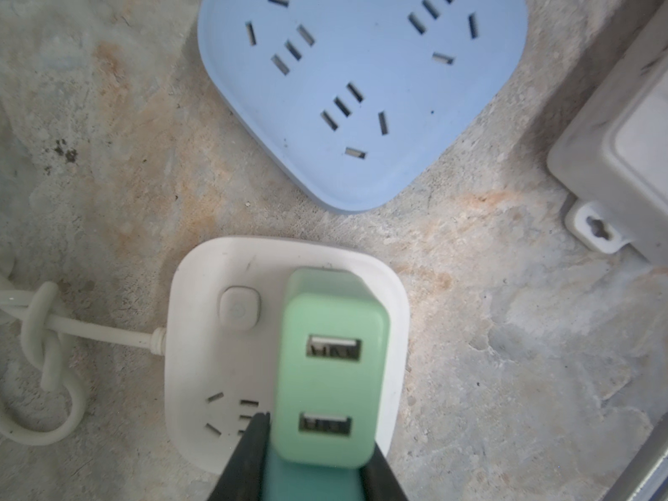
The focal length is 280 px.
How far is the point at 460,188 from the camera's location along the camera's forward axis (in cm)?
14.3

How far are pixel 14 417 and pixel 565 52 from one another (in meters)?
0.320

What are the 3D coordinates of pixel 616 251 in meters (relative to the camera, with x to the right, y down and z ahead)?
(0.128, 0.001, 0.145)

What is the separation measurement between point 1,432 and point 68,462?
0.132ft

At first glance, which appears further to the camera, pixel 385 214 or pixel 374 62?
pixel 385 214

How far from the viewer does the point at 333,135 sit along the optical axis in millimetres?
105

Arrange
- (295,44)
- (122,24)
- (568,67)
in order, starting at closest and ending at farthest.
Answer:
(295,44) < (122,24) < (568,67)

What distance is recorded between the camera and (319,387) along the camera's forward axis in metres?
0.064

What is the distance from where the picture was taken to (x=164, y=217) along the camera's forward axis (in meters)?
0.130

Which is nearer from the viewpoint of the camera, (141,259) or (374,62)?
(374,62)

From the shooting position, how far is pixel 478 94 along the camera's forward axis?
0.109 metres

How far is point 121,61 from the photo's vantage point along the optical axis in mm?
123

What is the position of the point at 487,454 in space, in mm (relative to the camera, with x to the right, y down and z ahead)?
(81, 102, 154)

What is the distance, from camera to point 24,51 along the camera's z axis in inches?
4.66

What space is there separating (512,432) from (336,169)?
0.157m

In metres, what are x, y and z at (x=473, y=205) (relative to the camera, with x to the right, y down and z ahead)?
(0.065, -0.019, 0.144)

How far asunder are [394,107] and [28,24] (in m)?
0.166

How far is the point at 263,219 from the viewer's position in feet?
0.440

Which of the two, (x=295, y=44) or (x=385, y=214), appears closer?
(x=295, y=44)

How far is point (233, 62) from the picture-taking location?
10.0 cm

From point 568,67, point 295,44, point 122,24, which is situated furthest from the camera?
point 568,67

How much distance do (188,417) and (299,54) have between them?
0.456ft

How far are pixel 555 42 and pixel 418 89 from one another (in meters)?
0.082
